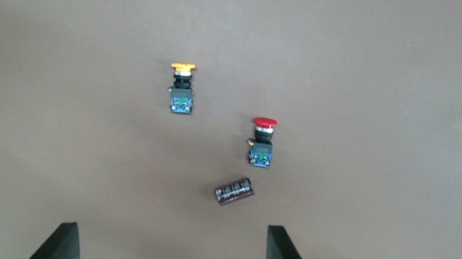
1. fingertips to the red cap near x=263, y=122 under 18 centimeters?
no
